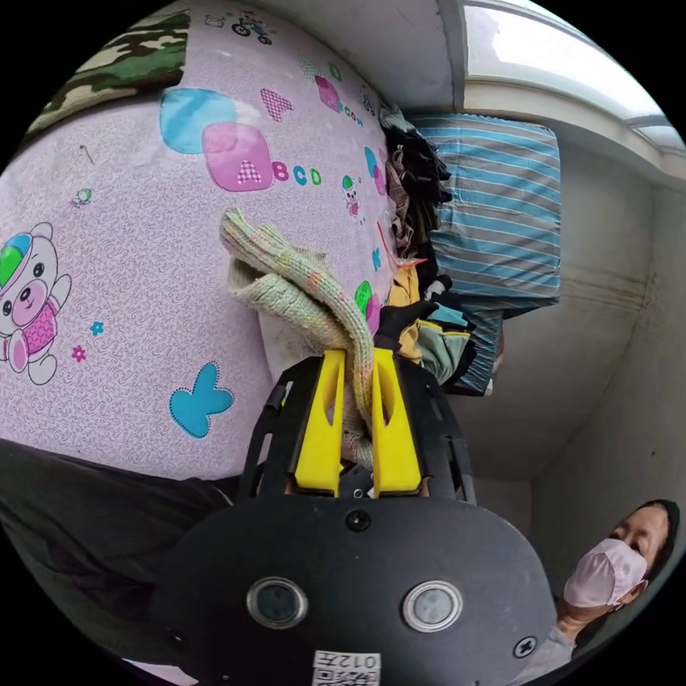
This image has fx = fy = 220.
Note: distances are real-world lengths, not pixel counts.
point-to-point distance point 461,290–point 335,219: 45 inches
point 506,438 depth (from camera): 93 inches
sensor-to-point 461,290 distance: 52 inches
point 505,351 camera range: 73 inches
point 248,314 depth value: 12 inches
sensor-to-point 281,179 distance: 13 inches
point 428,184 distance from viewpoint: 31 inches
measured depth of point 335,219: 20 inches
